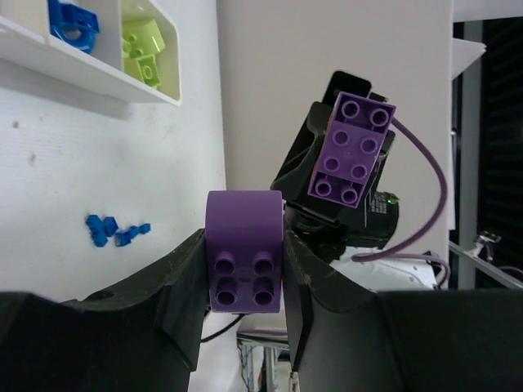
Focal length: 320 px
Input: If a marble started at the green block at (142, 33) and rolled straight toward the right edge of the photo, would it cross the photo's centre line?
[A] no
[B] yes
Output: B
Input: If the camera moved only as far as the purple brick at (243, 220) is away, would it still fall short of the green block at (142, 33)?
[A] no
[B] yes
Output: B
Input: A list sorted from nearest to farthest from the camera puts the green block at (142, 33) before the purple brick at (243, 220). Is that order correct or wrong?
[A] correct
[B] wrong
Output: B
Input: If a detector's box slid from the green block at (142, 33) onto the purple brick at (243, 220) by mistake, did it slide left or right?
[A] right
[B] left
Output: A
